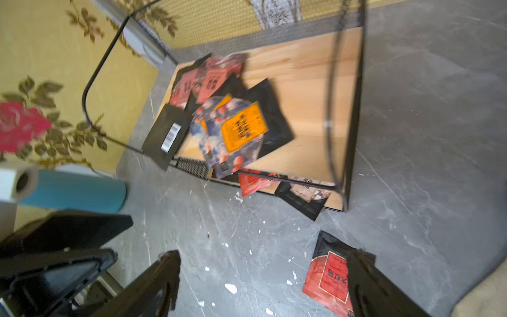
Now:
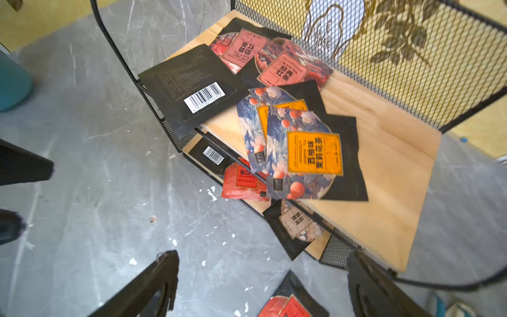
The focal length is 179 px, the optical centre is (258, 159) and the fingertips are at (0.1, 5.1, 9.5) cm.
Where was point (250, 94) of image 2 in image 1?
[194, 116]
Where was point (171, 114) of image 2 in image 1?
[159, 161]
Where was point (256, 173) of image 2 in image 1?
[214, 167]
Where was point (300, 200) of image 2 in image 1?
[244, 168]
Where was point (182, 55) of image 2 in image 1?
[156, 120]
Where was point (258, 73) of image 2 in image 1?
[195, 98]
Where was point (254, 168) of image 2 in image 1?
[210, 164]
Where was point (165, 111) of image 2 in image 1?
[156, 160]
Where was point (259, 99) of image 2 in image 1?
[200, 115]
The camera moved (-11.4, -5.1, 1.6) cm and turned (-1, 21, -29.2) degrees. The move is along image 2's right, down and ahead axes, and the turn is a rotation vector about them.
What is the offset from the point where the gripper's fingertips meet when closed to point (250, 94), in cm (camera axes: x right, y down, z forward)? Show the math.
Same point in image 1: (194, 116)
Lens distortion: small
Corrected for the turn = (194, 116) rotated by (1, -21, 29.2) degrees = (147, 54)
Disparity in x = 147 − 250 = -103 px
Pixels from centre = 147 − 258 = -111 px
Depth = (focal length × move right − pixels from centre × move ahead) ÷ disparity = (179 × (-11.4) − (-111) × 1.6) ÷ (-103) = (-2040.6 − (-177.6)) ÷ (-103) = -1863 ÷ (-103) = 18.1 cm
Right of the camera ≈ -0.8 cm
Down from the camera ≈ -6.1 cm
From the fingertips = (right, down, depth) − fingertips = (-0.8, -6.1, 18.1) − (0.1, 5.1, 9.5) = (-0.9, -11.2, 8.6) cm
Would closing now pinch that exact spot? no
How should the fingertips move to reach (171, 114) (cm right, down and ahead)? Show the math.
Same point in image 1: (159, 161)
Lens distortion: small
Corrected for the turn = (159, 161) rotated by (1, -21, 29.2) degrees = (67, 72)
Disparity in x = 67 − 171 = -104 px
Pixels from centre = 67 − 258 = -191 px
Depth = (focal length × move right − pixels from centre × move ahead) ÷ disparity = (179 × (-11.4) − (-191) × 1.6) ÷ (-104) = (-2040.6 − (-305.6)) ÷ (-104) = -1735 ÷ (-104) = 16.7 cm
Right of the camera ≈ -8.2 cm
Down from the camera ≈ -3.9 cm
From the fingertips = (right, down, depth) − fingertips = (-8.2, -3.9, 16.7) − (0.1, 5.1, 9.5) = (-8.3, -9.0, 7.2) cm
Would closing now pinch that exact spot? no
